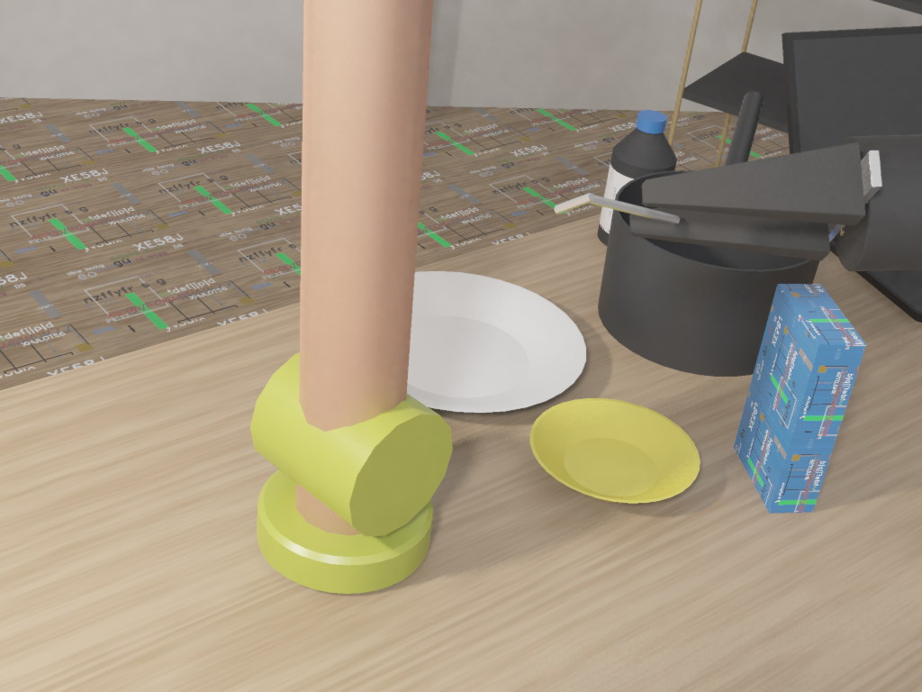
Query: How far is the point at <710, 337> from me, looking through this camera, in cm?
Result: 125.6 cm
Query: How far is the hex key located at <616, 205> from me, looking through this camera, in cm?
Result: 82.2 cm
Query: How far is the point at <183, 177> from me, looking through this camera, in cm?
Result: 324.1 cm
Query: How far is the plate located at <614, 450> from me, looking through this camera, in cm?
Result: 115.9 cm
